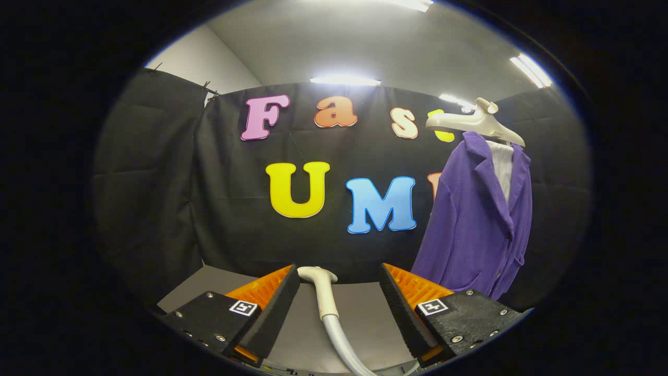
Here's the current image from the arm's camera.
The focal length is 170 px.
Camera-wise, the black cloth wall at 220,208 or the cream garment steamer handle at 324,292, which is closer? cream garment steamer handle
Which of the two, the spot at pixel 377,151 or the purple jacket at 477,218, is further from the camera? spot at pixel 377,151
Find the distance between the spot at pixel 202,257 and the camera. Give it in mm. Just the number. 673
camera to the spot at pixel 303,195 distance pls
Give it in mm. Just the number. 831
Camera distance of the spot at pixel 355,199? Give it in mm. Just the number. 851
